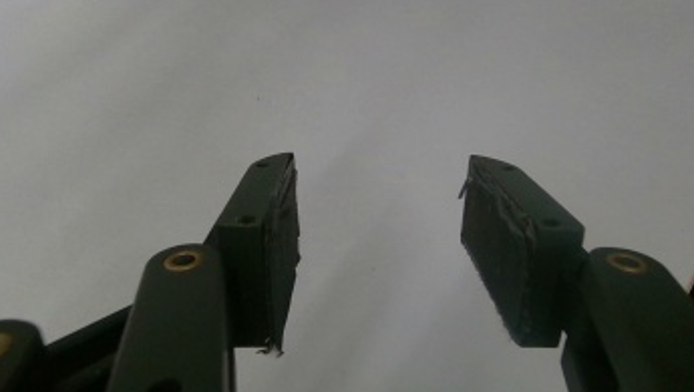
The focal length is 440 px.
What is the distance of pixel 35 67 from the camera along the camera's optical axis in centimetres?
18.6

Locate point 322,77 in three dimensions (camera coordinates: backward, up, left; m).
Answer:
(-0.191, 0.052, 0.010)

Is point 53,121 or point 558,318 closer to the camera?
point 558,318

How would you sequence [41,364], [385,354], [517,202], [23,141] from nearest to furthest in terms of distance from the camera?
1. [41,364]
2. [517,202]
3. [385,354]
4. [23,141]

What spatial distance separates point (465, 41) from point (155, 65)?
0.139 metres

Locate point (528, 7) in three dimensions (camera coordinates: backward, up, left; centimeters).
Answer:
(-21.0, 9.2, -8.8)

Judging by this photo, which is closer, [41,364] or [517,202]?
[41,364]

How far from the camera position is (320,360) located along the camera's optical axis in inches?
5.95

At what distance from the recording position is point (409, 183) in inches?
6.91

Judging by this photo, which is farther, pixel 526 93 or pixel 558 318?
pixel 526 93

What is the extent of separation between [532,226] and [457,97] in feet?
0.400

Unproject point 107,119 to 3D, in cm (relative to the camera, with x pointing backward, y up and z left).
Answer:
(-17.9, 3.1, 9.8)

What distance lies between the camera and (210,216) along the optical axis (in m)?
0.167

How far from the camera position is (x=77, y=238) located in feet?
0.531

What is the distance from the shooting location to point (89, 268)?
15.8 centimetres

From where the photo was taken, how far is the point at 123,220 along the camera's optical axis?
0.165 m

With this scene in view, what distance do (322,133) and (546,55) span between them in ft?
0.367

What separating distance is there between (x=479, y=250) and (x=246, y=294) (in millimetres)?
57

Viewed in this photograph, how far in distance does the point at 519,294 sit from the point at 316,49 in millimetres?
149

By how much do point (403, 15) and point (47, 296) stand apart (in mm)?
185

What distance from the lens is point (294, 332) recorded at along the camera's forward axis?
154mm

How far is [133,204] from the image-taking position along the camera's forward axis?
0.549 ft

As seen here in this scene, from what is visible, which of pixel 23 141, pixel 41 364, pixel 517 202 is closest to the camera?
pixel 41 364
